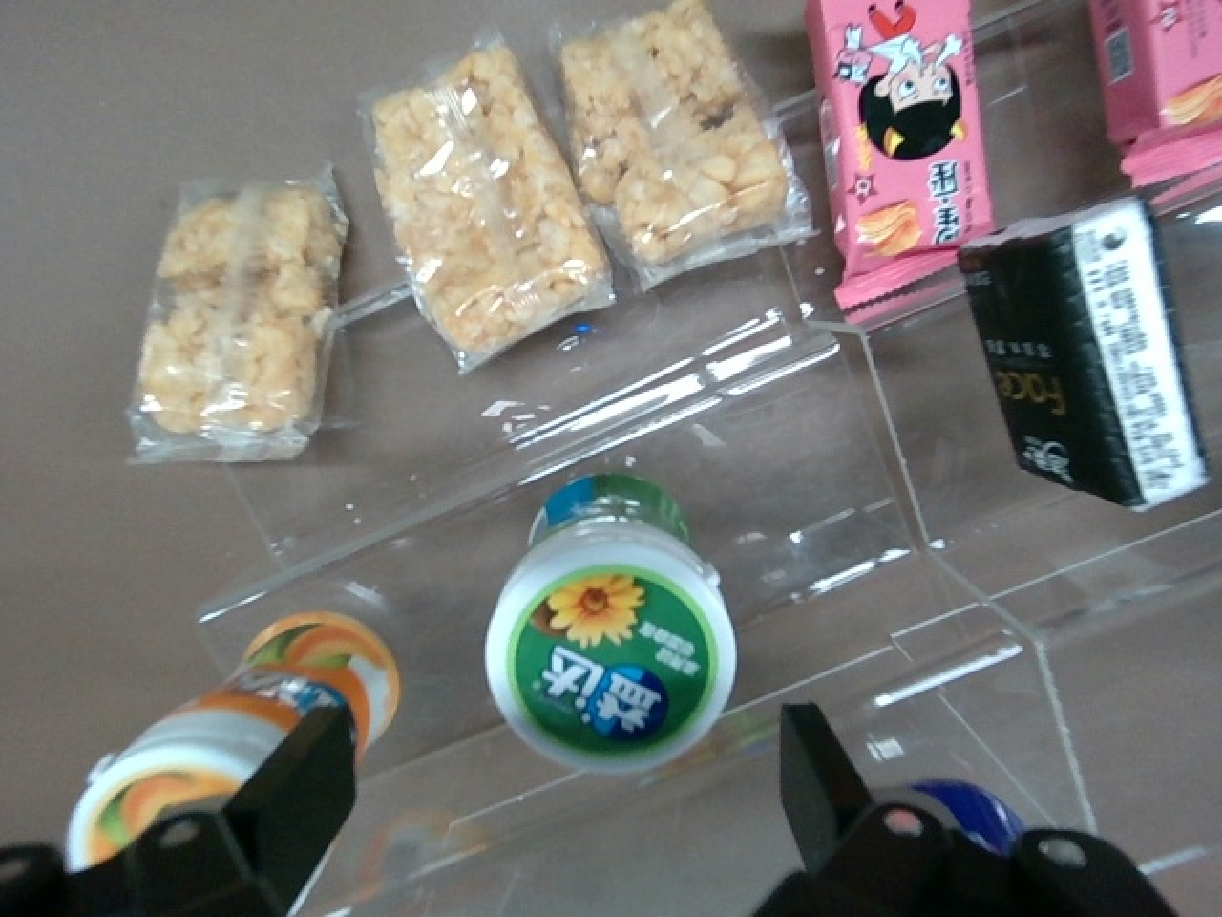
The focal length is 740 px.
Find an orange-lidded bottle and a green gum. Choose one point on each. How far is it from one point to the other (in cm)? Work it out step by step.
Orange-lidded bottle: at (239, 736), depth: about 16.7 cm
Green gum: at (611, 650), depth: about 15.7 cm
Gap across the image: about 8.8 cm
Depth gap = 16.7 - 15.7 = 1.0 cm
Total distance = sqrt(gap across the image^2 + depth gap^2) = sqrt(8.8^2 + 1.0^2) = 8.9 cm
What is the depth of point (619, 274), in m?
0.275
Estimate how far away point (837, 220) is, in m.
0.259
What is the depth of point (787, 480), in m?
0.324
